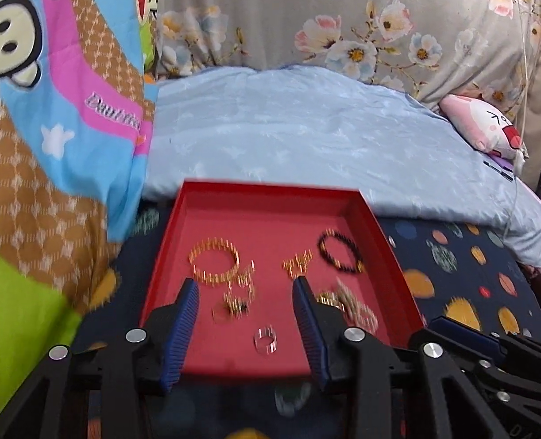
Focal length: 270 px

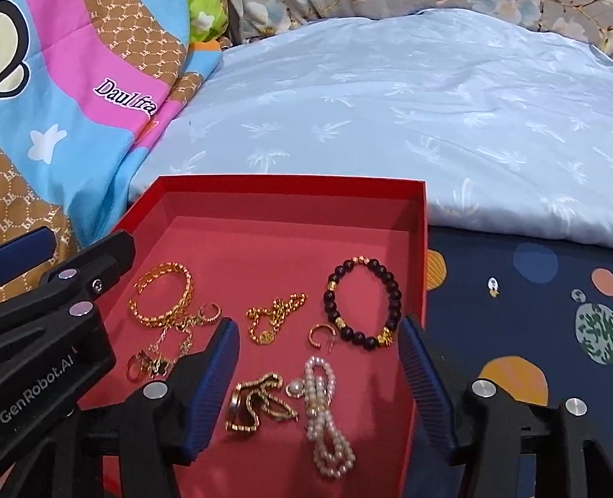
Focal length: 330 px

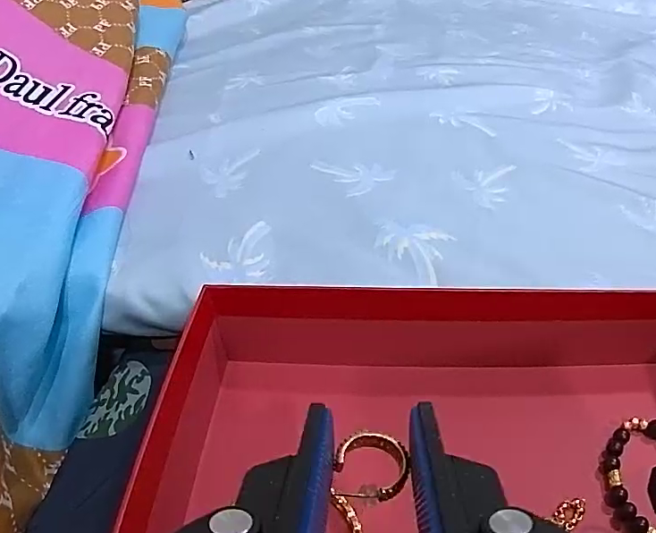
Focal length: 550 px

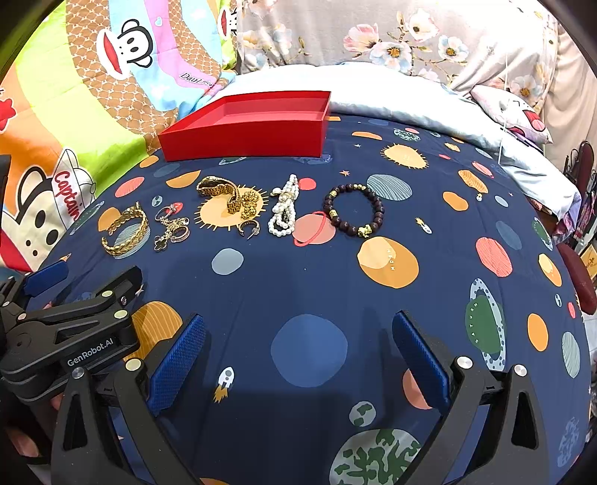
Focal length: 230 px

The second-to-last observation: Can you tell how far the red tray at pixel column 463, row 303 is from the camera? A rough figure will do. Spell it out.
Nine inches
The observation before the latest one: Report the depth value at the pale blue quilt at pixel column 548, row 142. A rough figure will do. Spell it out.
Fourteen inches
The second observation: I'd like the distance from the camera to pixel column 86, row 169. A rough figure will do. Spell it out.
Twelve inches
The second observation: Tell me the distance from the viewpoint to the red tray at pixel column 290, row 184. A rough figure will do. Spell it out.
Ten inches
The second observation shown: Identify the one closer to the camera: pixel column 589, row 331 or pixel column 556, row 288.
Pixel column 589, row 331
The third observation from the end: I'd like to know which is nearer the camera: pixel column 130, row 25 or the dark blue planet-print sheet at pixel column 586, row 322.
The dark blue planet-print sheet at pixel column 586, row 322
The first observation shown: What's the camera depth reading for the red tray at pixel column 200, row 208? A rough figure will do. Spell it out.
Fourteen inches
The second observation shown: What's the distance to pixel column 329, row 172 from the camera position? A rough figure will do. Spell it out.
Eleven inches
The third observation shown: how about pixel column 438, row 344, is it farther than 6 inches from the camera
Yep
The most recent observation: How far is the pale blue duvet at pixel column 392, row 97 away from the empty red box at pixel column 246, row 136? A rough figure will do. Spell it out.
Eighteen inches
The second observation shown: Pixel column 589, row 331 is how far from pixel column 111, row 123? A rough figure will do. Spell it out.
Twenty-one inches
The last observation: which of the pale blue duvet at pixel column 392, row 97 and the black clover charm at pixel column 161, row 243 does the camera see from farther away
The pale blue duvet
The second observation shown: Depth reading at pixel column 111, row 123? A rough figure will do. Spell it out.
Fourteen inches
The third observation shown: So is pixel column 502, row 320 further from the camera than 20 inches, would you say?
Nope
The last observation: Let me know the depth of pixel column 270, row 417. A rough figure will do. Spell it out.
Four inches
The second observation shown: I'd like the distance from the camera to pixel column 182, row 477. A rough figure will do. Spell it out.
Six inches
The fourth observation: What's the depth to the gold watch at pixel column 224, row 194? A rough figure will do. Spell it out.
Nine inches
